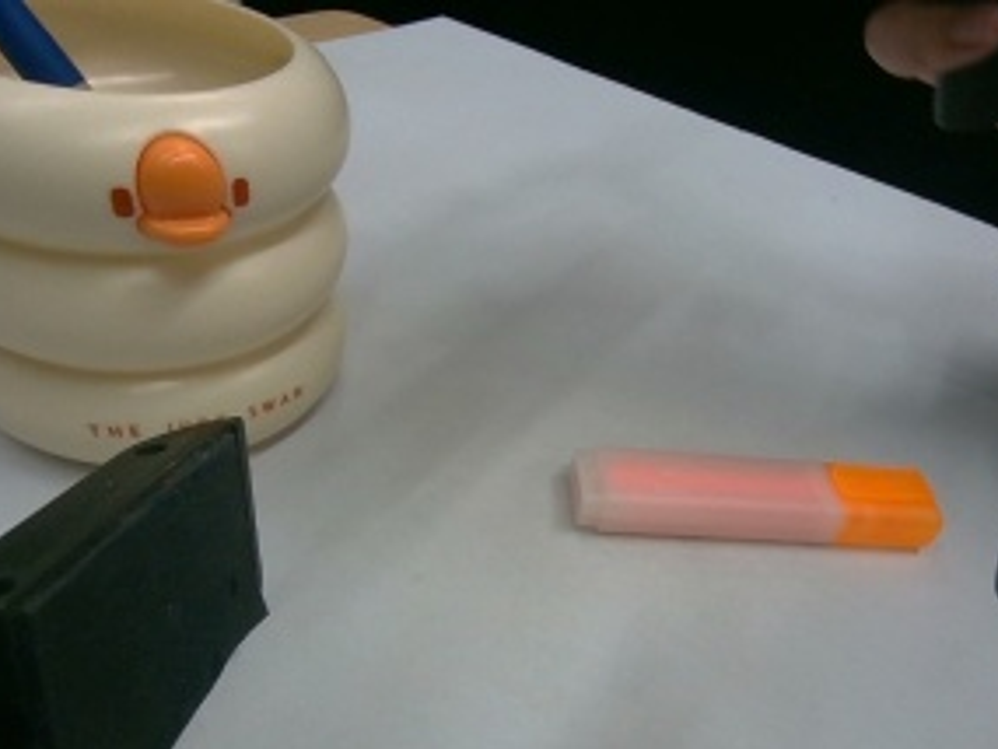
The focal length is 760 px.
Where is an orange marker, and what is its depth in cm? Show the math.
Location: (663, 495)
Endpoints: (571, 488), (935, 509)
Span in the image = √((935 − 571)² + (509 − 488)²) = 365 px
Real span ≈ 11.3 cm
Depth = focal length × real span ÷ span in the image = 760 × 11.3 ÷ 365 = 23.5 cm
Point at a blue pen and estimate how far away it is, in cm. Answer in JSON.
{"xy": [22, 40], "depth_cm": 17.5}
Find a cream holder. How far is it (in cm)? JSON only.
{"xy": [127, 218], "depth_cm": 15.2}
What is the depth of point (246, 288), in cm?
17.9
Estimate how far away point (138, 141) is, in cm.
14.7
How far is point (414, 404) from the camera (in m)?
0.247
